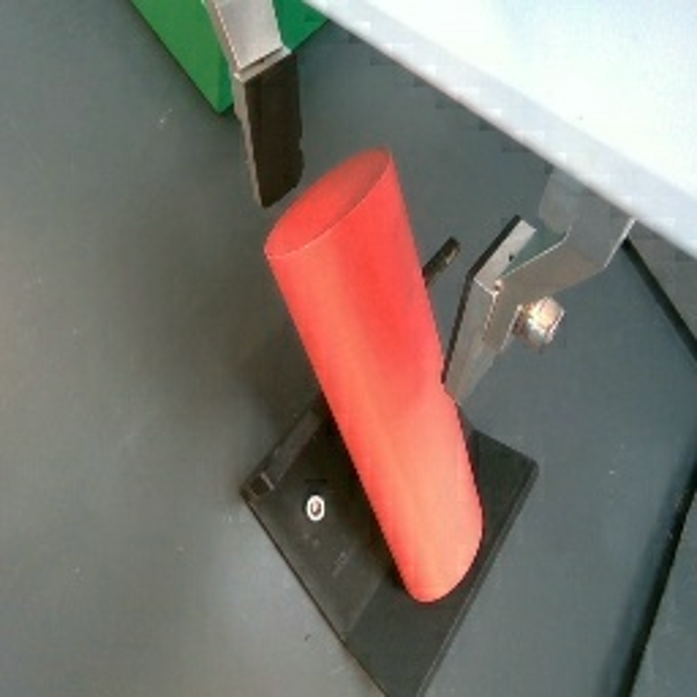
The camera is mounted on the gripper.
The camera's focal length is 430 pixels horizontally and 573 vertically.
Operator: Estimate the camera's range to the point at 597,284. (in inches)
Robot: 13.1 inches
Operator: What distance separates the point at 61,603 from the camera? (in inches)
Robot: 7.1 inches
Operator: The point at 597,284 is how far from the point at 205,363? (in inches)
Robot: 11.8 inches
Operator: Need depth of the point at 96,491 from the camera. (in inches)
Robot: 7.6 inches
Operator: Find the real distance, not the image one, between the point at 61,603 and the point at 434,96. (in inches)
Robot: 12.8 inches
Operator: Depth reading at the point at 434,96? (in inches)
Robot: 12.6 inches
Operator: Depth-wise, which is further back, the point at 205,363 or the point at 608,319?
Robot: The point at 608,319
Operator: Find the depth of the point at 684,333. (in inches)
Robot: 13.8 inches
